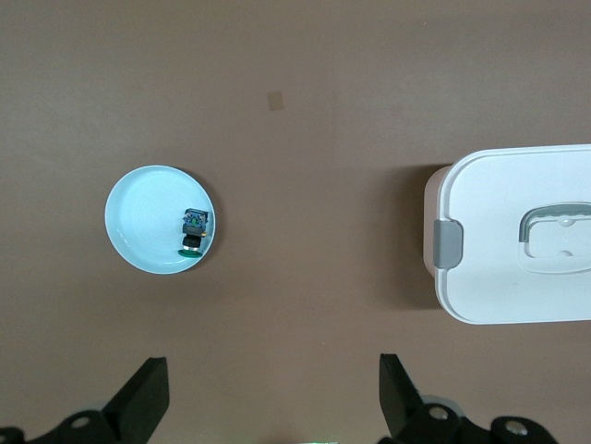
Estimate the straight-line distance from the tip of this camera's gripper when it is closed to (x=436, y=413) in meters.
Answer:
0.080

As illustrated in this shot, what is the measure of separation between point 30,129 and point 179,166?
254mm

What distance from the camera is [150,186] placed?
605mm

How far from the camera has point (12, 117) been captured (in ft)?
1.923

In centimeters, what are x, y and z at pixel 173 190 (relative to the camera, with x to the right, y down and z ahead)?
(-21.3, -6.1, 60.6)

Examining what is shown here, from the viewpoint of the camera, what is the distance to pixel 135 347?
2.174 ft

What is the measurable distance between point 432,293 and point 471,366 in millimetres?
169

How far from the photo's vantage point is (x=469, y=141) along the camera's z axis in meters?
0.595

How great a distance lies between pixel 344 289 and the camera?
64.3cm

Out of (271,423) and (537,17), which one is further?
(271,423)

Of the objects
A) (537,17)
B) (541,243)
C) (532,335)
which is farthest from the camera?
(532,335)

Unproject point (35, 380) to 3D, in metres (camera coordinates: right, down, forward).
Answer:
(-0.500, 0.294, 0.675)

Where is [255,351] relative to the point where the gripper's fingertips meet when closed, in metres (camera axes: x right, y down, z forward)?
(-0.070, 0.170, 0.500)

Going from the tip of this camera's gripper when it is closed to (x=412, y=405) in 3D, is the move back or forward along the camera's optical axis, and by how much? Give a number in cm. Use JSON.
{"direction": "back", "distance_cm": 5.1}

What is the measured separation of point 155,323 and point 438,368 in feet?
1.753

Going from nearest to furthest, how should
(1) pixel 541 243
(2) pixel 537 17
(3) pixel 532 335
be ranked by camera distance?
(1) pixel 541 243 → (2) pixel 537 17 → (3) pixel 532 335

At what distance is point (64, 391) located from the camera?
67.9cm

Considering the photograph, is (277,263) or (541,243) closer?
(541,243)

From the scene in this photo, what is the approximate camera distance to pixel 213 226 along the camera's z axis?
598mm

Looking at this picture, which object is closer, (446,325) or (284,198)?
(284,198)

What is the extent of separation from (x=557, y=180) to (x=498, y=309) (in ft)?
0.608

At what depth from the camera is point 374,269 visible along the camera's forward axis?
636 millimetres

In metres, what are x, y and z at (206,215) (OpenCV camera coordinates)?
(-0.154, -0.018, 0.599)

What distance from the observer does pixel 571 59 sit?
57.1 cm

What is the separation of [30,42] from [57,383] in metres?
0.603

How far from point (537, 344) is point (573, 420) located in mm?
181

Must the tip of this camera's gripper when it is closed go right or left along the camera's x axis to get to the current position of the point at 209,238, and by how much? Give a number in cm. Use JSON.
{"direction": "left", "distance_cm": 14.3}
